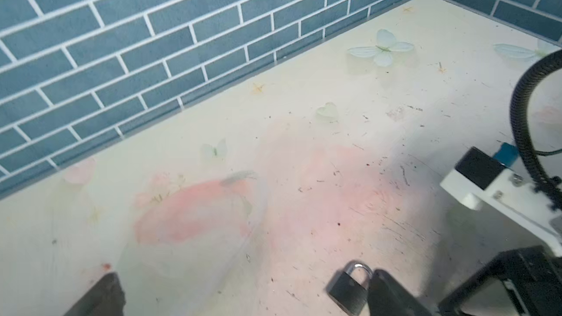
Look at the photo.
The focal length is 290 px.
In the wrist view, the vertical jog that puts the tool tip in line with the padlock near (348, 289) is 0.20 m down.
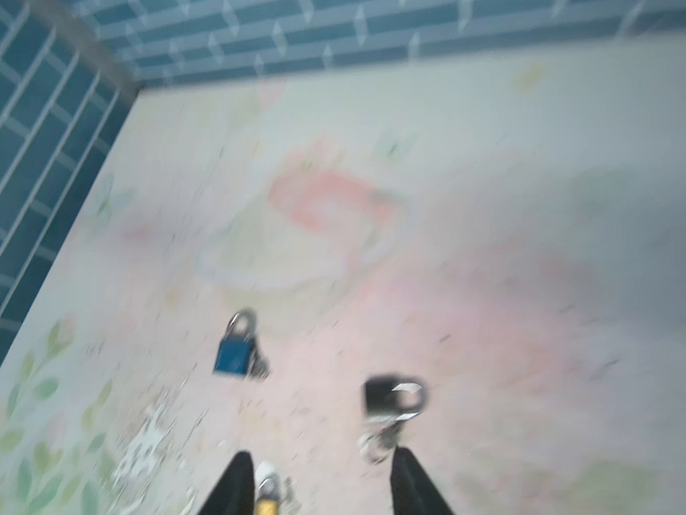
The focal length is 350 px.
In the wrist view, the vertical jog that puts the tool tip in line with the small brass padlock near (267, 513) is 0.23 m down.
